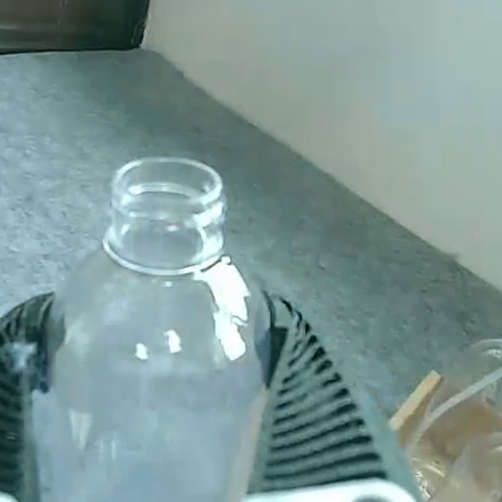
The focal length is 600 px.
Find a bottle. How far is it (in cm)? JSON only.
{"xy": [158, 327], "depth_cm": 10.7}
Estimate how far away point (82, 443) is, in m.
0.115
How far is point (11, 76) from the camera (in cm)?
61.2
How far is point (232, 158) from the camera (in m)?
0.559
